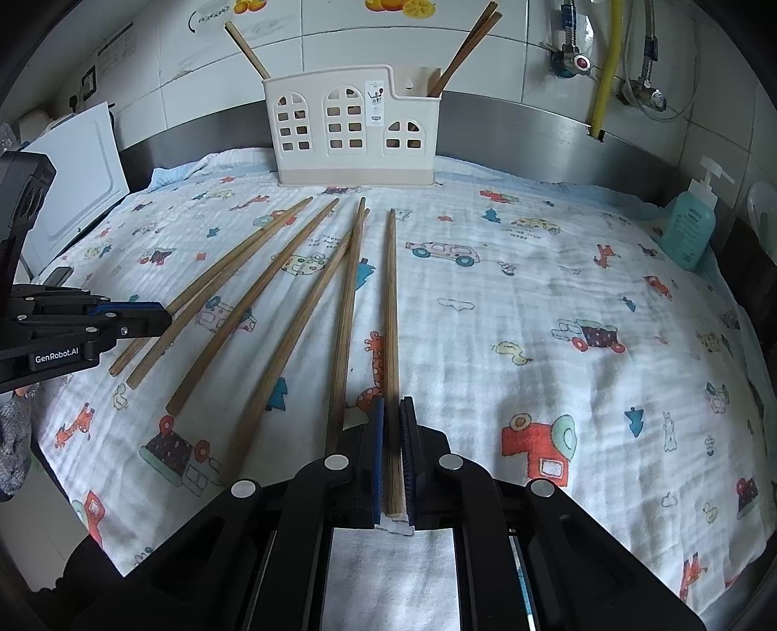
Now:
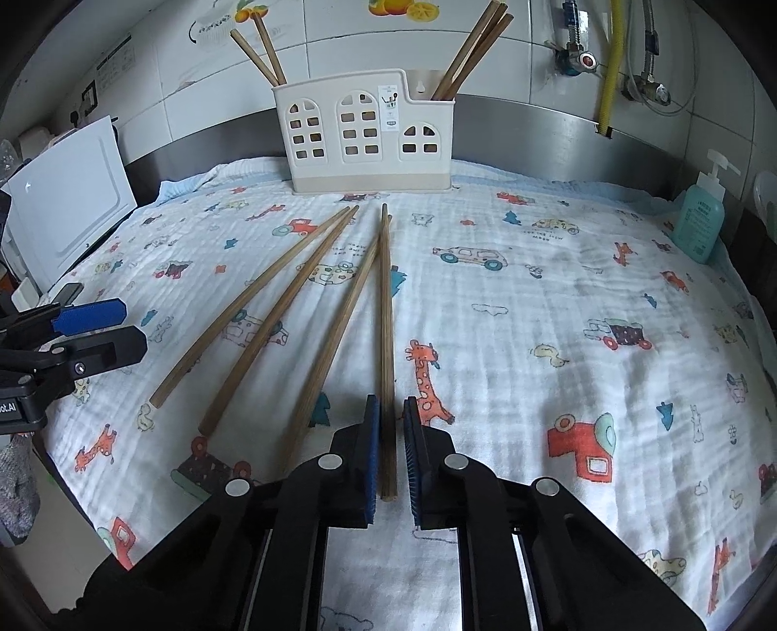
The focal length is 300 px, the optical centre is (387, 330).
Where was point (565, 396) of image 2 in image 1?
[524, 395]
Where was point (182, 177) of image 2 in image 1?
[175, 165]
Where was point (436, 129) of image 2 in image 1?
[420, 125]
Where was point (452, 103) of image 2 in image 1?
[438, 100]
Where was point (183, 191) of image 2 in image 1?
[174, 179]
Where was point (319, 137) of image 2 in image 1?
[305, 130]
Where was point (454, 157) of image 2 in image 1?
[441, 153]
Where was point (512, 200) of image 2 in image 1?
[495, 198]
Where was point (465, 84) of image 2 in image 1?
[454, 82]
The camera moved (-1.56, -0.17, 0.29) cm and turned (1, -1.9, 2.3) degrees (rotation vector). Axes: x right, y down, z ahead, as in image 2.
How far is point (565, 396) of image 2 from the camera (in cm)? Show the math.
In image 1: (524, 395)
Lens distortion: too large to triangulate
Estimated depth ~ 12.5 cm
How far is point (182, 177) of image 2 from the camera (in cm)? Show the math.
In image 1: (175, 165)
Lens distortion: too large to triangulate
Estimated depth ~ 44.2 cm
